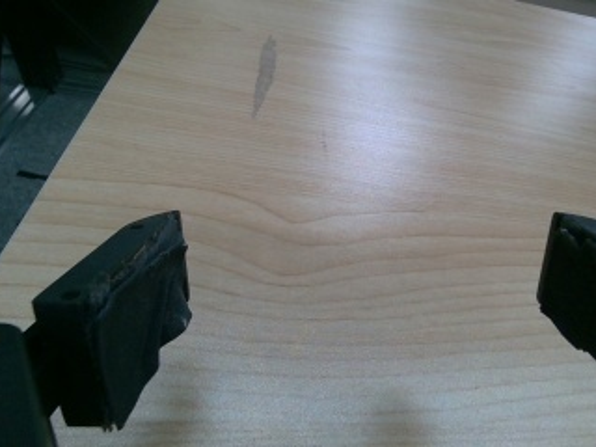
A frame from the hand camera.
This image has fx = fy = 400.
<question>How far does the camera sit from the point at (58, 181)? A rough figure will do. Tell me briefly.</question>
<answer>The point at (58, 181) sits 16 cm from the camera.</answer>
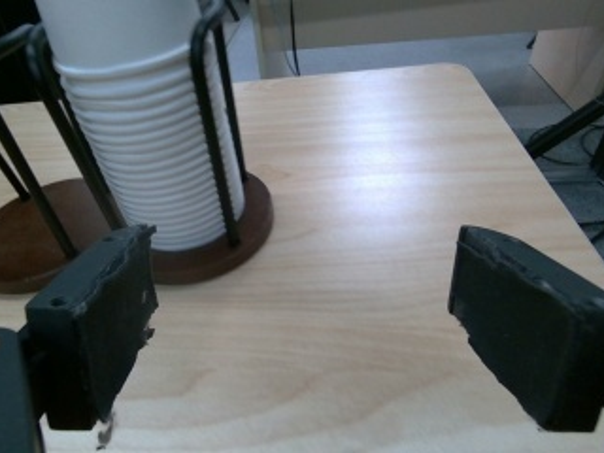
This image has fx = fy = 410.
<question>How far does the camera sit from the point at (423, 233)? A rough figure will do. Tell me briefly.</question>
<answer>The point at (423, 233) sits 25 cm from the camera.</answer>
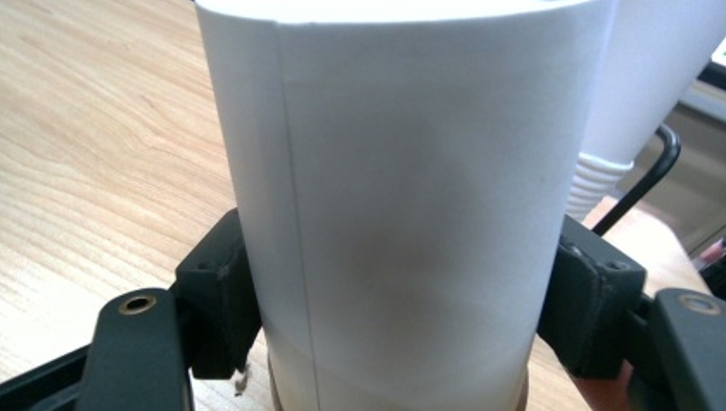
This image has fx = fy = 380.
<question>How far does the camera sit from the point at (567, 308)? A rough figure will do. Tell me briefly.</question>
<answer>The point at (567, 308) sits 8 cm from the camera.</answer>
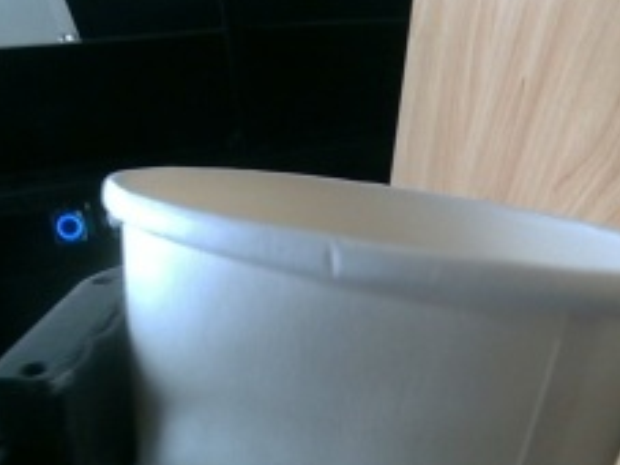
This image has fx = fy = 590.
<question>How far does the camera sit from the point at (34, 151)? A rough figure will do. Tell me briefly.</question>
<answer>The point at (34, 151) sits 142 cm from the camera.</answer>
